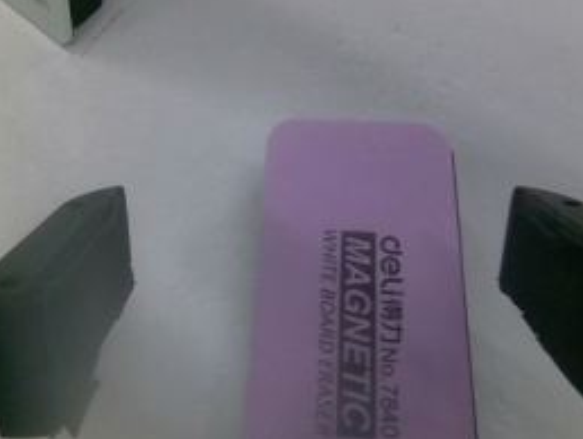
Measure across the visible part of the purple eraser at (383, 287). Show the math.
Actual size ≈ 4.9 cm
Edges: (258, 287), (462, 287)
Size in pixels = 462 − 258 = 204 px
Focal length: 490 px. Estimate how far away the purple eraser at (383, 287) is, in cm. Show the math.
Depth = focal length × actual size / size in pixels = 490 × 4.9 / 204 = 11.8 cm
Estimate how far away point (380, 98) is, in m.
0.171
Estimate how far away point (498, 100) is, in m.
0.169
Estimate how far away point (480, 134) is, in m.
0.164
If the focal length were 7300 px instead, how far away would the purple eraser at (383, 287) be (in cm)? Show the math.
Depth = focal length × actual size / size in pixels = 7300 × 4.9 / 204 = 175.3 cm
